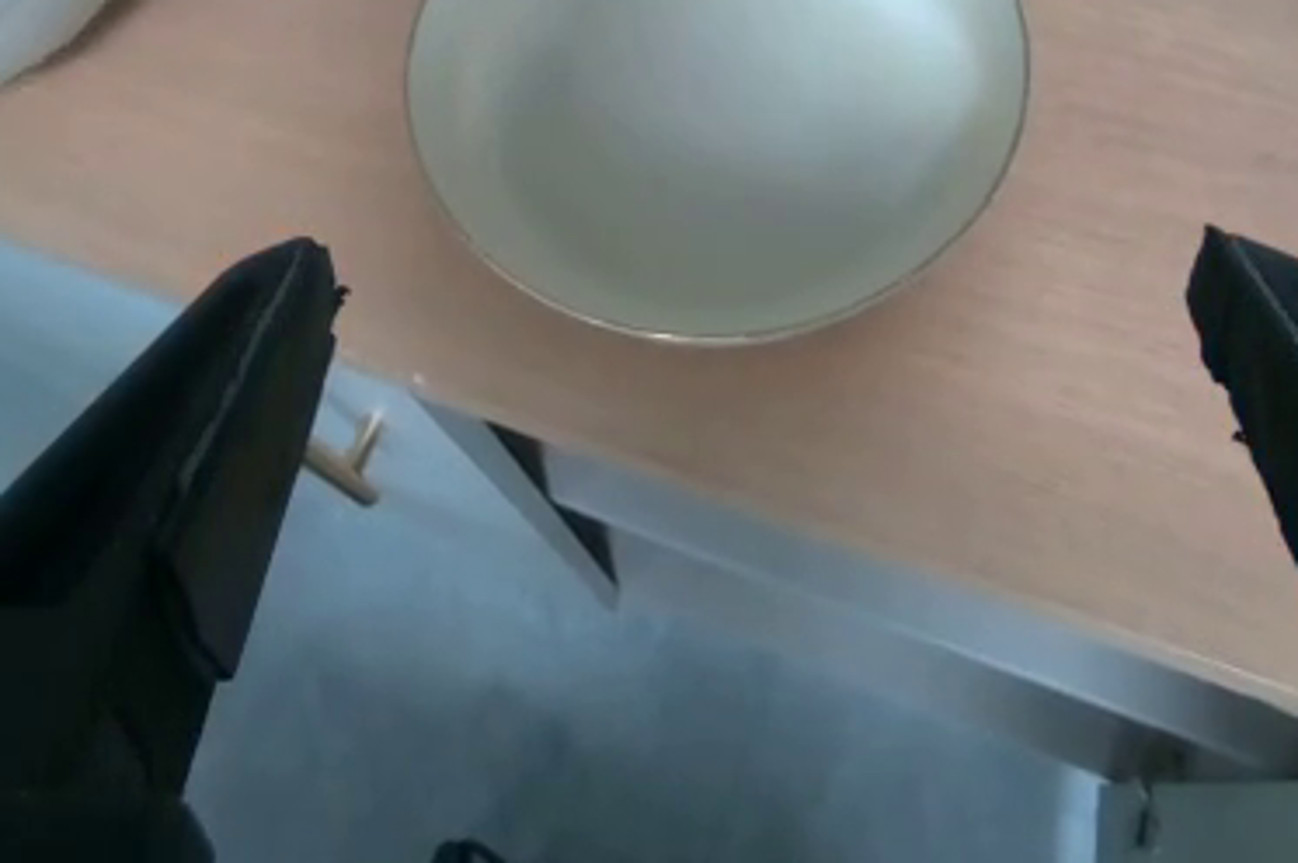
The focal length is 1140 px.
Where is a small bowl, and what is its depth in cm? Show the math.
Location: (718, 71)
Edges: (408, 80), (1024, 80)
Size in pixels = 1024 - 408 = 616 px
Actual size ≈ 14.8 cm
Depth = focal length * actual size / size in pixels = 1140 * 14.8 / 616 = 27.4 cm
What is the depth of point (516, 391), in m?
0.28
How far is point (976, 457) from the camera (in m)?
0.26
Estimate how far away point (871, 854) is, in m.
0.90
